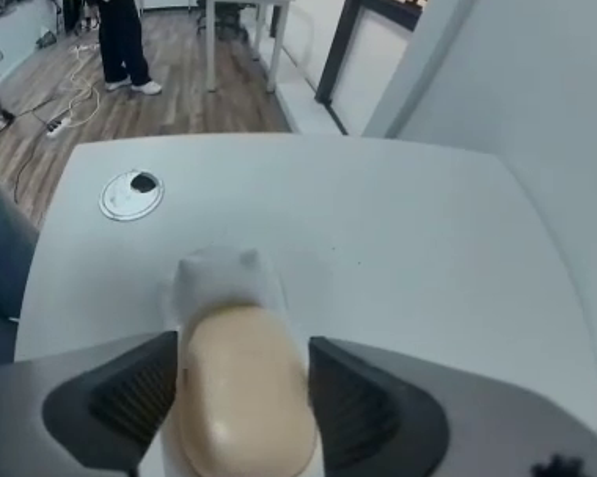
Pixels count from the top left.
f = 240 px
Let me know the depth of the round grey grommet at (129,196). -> 20.9 cm
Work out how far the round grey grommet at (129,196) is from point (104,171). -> 5.8 cm
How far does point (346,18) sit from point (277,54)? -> 60.0 cm
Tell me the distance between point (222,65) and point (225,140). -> 233.2 cm
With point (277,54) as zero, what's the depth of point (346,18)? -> -34.1 cm
